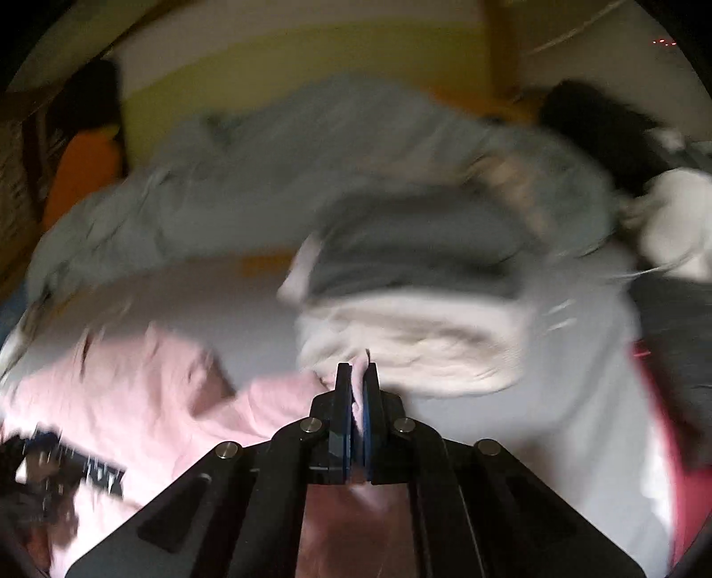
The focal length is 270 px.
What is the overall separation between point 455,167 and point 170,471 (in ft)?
1.475

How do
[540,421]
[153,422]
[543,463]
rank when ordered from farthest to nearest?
1. [153,422]
2. [540,421]
3. [543,463]

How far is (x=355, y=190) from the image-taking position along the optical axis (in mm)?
347

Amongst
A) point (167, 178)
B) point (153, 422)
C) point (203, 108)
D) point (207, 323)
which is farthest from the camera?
point (203, 108)

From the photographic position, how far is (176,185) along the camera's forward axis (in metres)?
0.413

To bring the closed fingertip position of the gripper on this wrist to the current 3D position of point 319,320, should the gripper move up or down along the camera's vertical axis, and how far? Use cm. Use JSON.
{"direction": "up", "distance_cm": 2.2}

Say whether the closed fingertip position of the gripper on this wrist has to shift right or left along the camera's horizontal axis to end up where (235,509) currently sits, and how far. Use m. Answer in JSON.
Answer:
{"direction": "left", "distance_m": 0.030}

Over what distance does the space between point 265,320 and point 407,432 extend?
8.04 inches

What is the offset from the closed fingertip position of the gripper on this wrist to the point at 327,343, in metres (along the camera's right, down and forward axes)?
(-0.020, -0.008, 0.050)

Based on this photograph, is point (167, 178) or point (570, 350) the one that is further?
point (167, 178)

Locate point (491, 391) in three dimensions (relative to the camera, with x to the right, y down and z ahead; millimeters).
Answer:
(87, 58, 152)

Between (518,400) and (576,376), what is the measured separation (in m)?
0.051

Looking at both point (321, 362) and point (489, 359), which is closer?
point (489, 359)

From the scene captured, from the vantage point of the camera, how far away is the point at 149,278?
1.243 feet

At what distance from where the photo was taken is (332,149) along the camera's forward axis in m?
0.459

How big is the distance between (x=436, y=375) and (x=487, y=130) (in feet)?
1.178

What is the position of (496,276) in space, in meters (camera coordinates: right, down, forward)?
(0.085, -0.014, 0.149)

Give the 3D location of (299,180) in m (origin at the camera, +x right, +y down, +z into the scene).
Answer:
(-0.083, -0.177, 0.371)

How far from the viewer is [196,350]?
20.5cm

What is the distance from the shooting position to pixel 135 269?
401 millimetres

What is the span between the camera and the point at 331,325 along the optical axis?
0.184 m

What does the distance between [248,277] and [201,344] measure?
0.379 ft

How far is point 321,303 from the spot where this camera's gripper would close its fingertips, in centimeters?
7.2

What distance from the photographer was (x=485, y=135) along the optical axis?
0.306 m

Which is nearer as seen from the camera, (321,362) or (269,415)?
(269,415)

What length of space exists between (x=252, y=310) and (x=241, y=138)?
60.0 cm

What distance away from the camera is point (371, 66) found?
66.4cm
